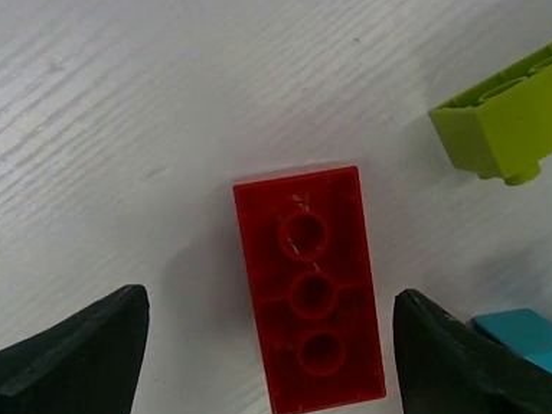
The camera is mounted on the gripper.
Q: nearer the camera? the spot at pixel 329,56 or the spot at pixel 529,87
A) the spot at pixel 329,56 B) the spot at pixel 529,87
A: B
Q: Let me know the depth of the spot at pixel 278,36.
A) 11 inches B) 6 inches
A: B
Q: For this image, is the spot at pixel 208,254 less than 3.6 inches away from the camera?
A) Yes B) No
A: B
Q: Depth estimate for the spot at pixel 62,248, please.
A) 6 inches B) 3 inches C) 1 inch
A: A
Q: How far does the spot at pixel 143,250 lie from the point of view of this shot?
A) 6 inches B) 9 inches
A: A
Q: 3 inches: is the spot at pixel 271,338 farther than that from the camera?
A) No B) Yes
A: B
